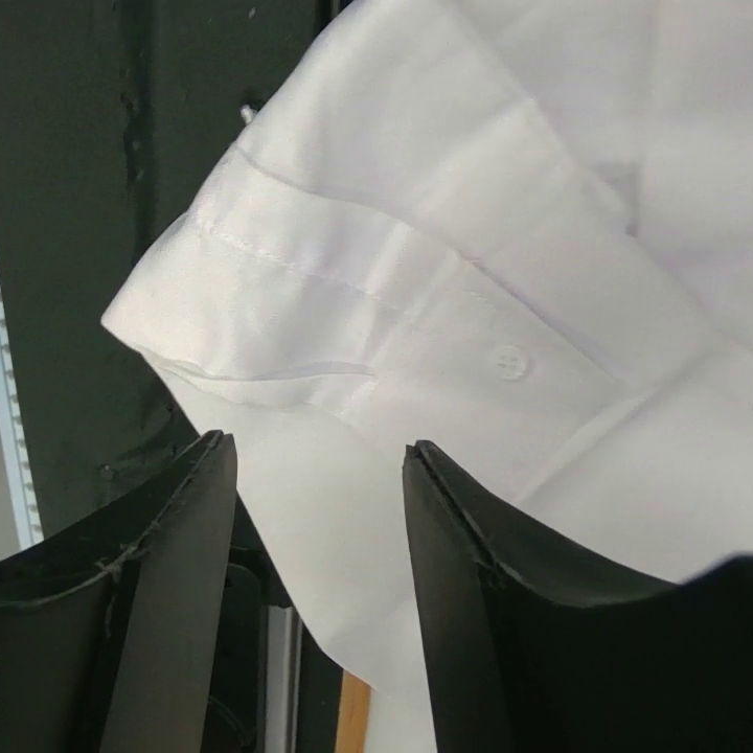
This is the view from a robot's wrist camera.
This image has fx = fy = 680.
left or right of the gripper, the white shirt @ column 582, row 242?
Options: left | right
right
